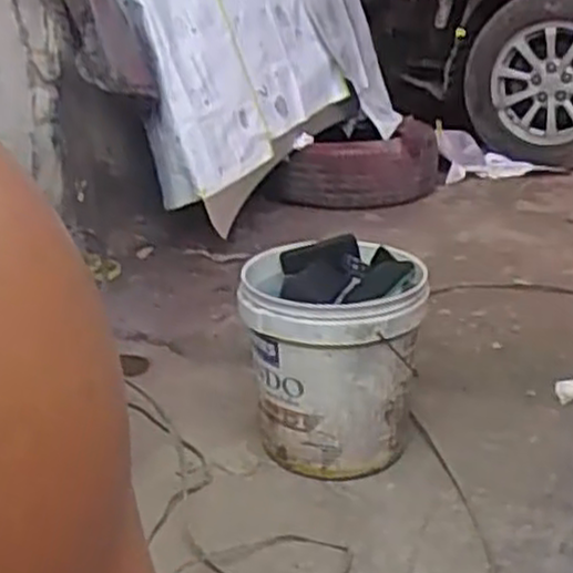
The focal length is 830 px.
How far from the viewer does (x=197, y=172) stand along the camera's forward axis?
2.157 metres

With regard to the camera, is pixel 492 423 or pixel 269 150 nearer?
pixel 492 423

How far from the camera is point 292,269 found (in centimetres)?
142.6

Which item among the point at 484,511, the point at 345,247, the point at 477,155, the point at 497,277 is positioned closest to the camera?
the point at 484,511

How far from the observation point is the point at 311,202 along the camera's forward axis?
2.522m

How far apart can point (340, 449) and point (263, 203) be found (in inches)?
50.91

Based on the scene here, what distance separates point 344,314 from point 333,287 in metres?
0.215

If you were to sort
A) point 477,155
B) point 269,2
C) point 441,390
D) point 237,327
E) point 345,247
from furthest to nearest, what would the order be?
1. point 477,155
2. point 269,2
3. point 237,327
4. point 441,390
5. point 345,247

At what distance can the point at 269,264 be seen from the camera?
143.3cm

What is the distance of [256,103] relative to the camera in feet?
7.559

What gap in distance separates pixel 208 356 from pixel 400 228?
87.5 cm

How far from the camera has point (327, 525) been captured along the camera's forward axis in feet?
4.050

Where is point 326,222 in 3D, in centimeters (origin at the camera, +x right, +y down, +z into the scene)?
(12.2, -19.4, 254.2)

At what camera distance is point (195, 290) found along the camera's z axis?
6.896ft

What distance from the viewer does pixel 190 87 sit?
2161 mm

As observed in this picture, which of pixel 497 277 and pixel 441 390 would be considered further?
pixel 497 277

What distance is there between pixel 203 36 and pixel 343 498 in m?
1.308

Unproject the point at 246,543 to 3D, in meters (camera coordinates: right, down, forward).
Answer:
(-0.059, 0.379, 1.205)

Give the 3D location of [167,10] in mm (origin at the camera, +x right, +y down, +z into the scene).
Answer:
(-286, -667, 2087)

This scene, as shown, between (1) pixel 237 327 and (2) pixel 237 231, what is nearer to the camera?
(1) pixel 237 327

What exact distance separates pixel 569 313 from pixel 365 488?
2.715 ft

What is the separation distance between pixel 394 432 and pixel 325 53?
5.044ft

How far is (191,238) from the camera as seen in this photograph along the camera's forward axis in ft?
7.287
